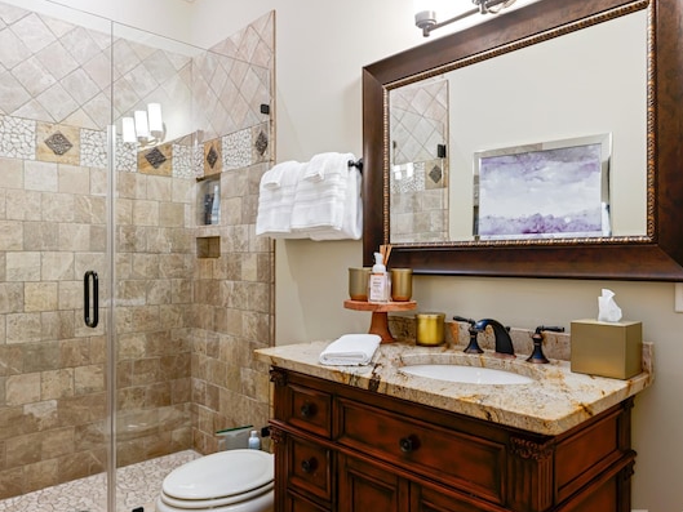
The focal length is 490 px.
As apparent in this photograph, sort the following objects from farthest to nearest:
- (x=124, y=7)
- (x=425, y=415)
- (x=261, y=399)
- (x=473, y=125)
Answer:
1. (x=124, y=7)
2. (x=261, y=399)
3. (x=473, y=125)
4. (x=425, y=415)

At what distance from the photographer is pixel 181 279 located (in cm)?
292

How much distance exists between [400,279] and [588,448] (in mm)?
815

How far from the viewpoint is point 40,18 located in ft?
8.90

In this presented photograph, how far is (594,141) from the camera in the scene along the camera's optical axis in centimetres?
139

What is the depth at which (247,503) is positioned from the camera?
175cm

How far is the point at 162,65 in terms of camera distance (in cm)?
284

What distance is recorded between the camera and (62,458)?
2652 mm

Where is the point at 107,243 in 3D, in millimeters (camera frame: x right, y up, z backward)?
(-1244, 67, -2647)

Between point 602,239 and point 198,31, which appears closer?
point 602,239

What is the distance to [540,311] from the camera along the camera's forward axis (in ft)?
4.92

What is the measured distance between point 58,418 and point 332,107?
2.20 meters

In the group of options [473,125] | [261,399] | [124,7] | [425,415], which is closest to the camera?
[425,415]

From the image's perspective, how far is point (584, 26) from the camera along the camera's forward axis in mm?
1411

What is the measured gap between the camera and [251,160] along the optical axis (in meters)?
2.73

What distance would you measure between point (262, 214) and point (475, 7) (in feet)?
3.95

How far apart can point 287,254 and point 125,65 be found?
1.37 meters

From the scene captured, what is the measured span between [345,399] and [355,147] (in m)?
1.14

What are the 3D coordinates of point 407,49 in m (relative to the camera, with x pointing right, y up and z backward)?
(0.25, 0.78, -1.88)

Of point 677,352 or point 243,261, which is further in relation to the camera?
point 243,261

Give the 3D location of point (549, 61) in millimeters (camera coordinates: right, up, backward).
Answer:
(627, 587, -1495)

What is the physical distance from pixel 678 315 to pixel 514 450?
2.02ft

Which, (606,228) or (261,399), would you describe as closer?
(606,228)
